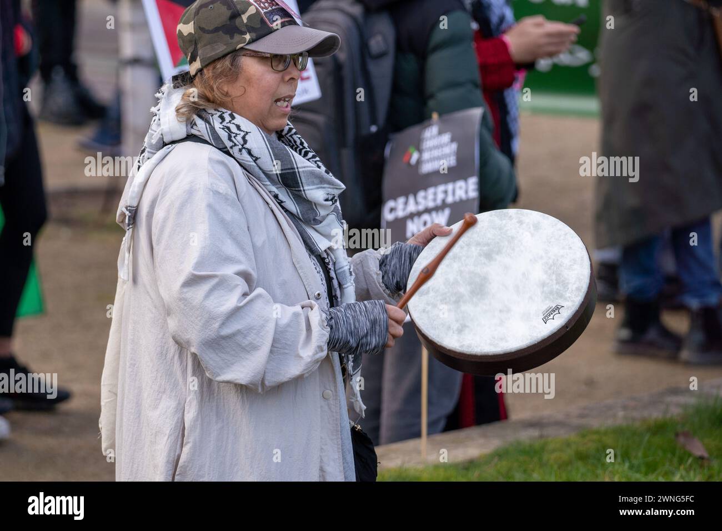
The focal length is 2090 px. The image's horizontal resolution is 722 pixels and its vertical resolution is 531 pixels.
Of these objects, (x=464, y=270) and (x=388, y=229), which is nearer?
(x=464, y=270)

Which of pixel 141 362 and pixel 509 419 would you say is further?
pixel 509 419

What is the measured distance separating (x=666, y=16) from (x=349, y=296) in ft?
21.7

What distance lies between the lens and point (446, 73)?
7797 millimetres

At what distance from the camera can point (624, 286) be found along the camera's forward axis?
39.4 feet

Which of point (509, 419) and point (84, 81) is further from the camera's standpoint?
point (84, 81)

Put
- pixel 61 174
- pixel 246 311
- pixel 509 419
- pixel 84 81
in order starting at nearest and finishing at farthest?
1. pixel 246 311
2. pixel 509 419
3. pixel 61 174
4. pixel 84 81

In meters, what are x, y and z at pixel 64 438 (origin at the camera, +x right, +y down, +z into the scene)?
(-1.33, 0.77, 9.35)

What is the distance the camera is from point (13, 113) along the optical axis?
364 inches

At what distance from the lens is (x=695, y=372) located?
37.2 feet

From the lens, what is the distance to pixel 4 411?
364 inches

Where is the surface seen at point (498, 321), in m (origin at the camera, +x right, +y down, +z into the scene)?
(0.35, 0.14, 5.26)

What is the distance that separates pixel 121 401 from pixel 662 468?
2850 mm

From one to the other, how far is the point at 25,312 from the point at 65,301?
268 cm

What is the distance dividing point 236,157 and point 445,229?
3.14ft

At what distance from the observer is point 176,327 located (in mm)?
4641

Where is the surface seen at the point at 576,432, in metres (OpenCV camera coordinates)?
(0.86, 0.66, 8.30)

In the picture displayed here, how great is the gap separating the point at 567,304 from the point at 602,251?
8191 mm

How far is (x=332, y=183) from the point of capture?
203 inches

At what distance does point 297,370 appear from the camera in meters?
4.66

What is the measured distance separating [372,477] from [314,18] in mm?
2895

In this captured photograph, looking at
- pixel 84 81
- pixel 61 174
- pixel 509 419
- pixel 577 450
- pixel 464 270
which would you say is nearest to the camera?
pixel 464 270

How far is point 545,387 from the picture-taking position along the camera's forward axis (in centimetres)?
1135
